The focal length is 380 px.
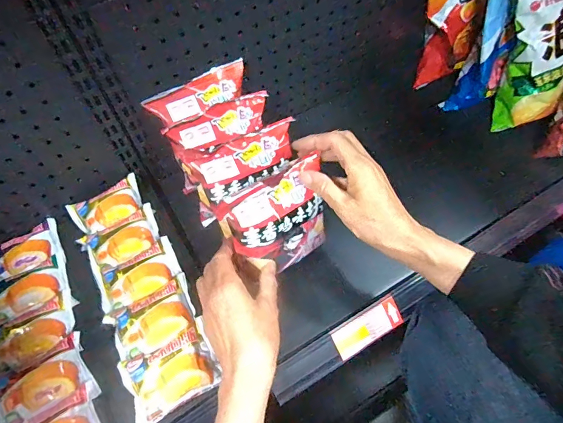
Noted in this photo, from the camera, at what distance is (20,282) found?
470 mm

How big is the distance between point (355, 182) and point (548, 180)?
40.6 cm

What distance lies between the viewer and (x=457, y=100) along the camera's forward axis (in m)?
0.63

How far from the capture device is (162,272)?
0.48 meters

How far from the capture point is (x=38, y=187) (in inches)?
20.11

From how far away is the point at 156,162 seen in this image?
1.888 feet

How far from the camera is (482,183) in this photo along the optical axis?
2.176 ft

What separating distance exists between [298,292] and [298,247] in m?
0.08

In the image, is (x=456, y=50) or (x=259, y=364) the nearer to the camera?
(x=259, y=364)

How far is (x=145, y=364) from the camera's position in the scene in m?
0.41

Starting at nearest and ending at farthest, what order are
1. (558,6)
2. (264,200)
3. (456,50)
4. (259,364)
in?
1. (259,364)
2. (264,200)
3. (558,6)
4. (456,50)

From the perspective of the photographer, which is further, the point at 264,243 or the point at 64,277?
the point at 64,277

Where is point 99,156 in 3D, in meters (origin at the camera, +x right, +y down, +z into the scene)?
(-0.252, -0.076, 0.528)

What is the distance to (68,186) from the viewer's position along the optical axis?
53.5cm

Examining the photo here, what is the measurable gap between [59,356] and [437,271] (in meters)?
0.41

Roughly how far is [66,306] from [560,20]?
71.6 centimetres

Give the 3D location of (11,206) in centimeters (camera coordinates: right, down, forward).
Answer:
(-36.0, -0.7, 50.8)

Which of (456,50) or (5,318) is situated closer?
(5,318)

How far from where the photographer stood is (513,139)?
60.6cm

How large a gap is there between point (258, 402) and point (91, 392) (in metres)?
0.20

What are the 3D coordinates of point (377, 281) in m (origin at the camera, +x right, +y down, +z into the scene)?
(0.122, 0.089, 0.484)

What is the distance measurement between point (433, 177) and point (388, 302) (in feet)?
1.04

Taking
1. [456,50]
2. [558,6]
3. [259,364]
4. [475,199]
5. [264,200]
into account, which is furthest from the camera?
[475,199]
